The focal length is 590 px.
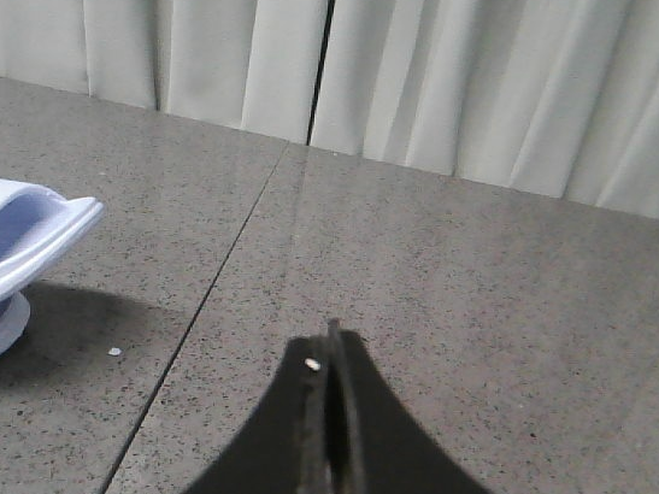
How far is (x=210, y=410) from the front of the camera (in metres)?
0.364

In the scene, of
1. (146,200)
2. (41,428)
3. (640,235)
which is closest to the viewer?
(41,428)

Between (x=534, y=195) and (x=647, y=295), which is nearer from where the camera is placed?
(x=647, y=295)

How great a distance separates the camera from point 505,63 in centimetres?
70.1

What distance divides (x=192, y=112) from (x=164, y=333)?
42.8 centimetres

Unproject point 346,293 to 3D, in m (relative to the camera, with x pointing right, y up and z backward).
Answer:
(0.014, -0.038, -0.495)

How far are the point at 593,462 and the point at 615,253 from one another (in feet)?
1.069

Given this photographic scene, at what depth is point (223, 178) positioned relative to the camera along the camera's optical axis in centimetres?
63.9

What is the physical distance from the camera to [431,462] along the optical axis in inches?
2.89

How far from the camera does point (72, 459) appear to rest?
319 mm

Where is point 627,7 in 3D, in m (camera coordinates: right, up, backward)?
(0.323, 0.260, -0.647)

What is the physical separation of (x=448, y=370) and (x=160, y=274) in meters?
0.233

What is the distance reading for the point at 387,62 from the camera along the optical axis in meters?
0.704

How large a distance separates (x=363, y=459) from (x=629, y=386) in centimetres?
45.2

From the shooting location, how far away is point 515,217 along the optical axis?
0.687 meters

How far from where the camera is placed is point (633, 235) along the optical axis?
0.702 meters

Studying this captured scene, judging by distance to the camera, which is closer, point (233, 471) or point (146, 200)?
point (233, 471)

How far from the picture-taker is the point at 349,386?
0.302 ft

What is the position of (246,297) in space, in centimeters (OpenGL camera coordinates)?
(-6.5, -3.9, -46.6)

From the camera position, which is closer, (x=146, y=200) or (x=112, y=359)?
(x=112, y=359)

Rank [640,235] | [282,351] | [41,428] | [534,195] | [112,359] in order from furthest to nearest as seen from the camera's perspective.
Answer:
[534,195] > [640,235] > [282,351] > [112,359] > [41,428]

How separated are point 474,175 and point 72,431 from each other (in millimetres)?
579

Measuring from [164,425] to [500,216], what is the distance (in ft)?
1.524
